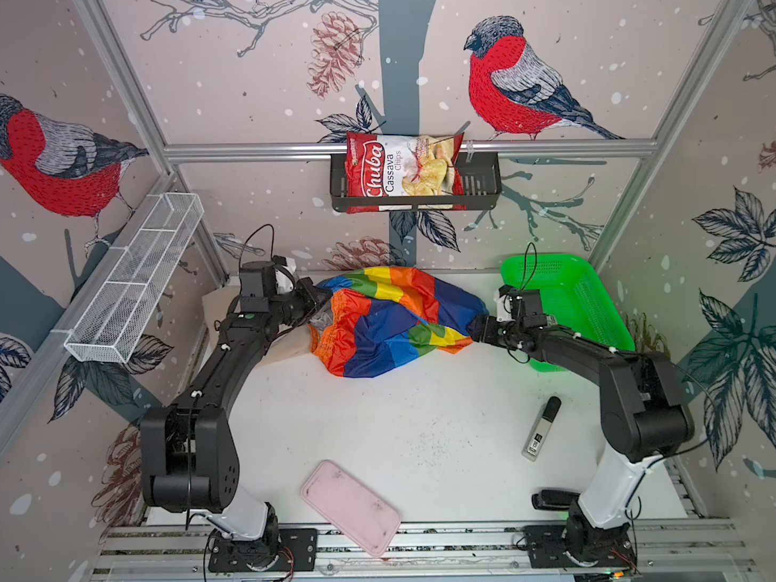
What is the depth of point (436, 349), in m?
1.041
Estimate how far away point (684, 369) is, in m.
0.884
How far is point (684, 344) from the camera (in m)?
0.884
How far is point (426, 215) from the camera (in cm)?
115.9
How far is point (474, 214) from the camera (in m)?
1.153
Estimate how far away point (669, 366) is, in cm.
53.0
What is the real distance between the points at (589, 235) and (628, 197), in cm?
16.8
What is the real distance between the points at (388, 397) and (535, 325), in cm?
39.6
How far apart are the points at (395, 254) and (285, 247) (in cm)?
35.5
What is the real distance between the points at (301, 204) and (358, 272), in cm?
29.0
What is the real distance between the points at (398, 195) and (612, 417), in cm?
62.7
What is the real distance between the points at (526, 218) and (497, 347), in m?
0.461
